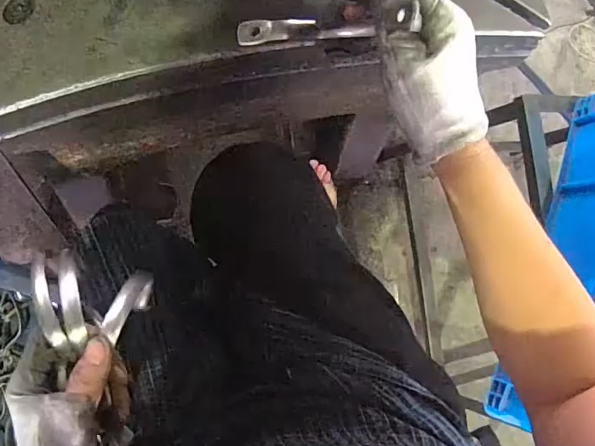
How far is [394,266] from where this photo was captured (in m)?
1.131

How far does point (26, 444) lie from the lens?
25.4 cm

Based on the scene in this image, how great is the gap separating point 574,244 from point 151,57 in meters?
0.489

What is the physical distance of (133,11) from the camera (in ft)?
1.033

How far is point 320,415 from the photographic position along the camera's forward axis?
403 millimetres

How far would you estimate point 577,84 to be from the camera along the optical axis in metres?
1.264

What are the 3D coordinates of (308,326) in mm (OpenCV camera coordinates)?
(10, 92, 464)

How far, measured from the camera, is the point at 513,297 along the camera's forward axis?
29.9 centimetres

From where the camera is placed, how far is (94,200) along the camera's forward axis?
774mm

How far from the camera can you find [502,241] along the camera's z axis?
11.76 inches

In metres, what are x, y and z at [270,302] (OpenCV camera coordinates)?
(-0.026, 0.074, 0.488)

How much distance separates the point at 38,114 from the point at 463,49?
0.273 meters

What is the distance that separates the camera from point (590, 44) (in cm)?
130.9

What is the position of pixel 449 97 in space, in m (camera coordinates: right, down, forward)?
(0.081, -0.071, 0.276)
